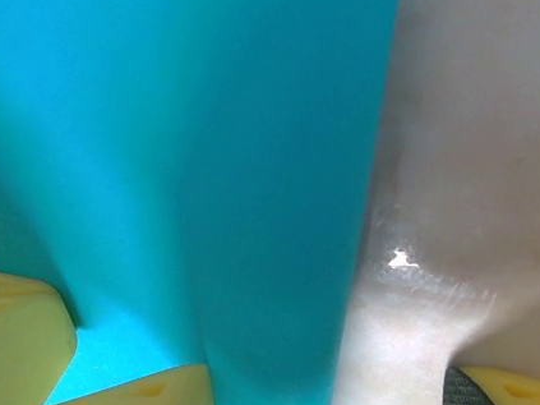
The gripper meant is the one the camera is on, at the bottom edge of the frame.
offset to the teal paper sheet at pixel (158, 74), gripper frame = Left 1 in, then up 2 in, then forward 0 in.
